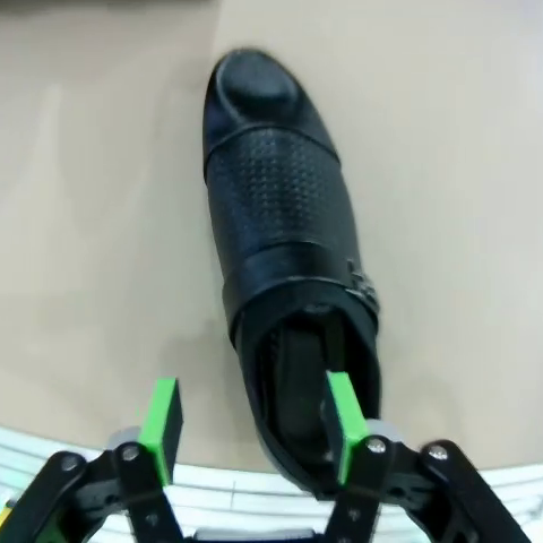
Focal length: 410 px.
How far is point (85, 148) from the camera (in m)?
0.260
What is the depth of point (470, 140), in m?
0.269
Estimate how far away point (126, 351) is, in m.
0.274
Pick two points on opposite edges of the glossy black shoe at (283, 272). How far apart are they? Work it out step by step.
Actual span: about 7.5 cm
Edges: (223, 289), (357, 253)
Span in pixels = sqrt((357 - 223)^2 + (289 - 253)^2) = 139 px
